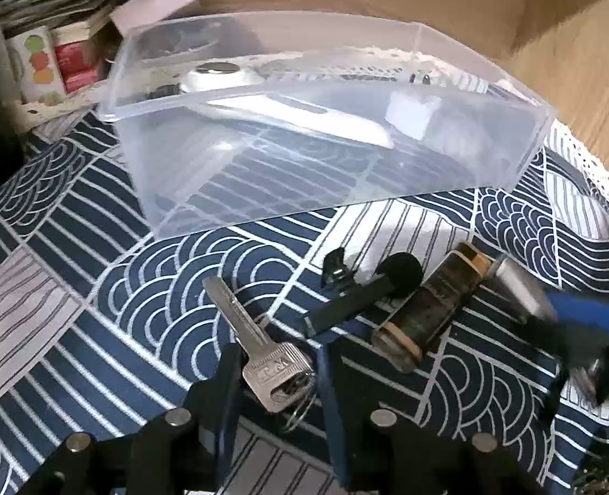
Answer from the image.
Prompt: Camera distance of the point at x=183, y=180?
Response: roughly 129 mm

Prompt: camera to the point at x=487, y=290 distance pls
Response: roughly 159 mm

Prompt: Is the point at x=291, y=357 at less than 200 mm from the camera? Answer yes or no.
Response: yes

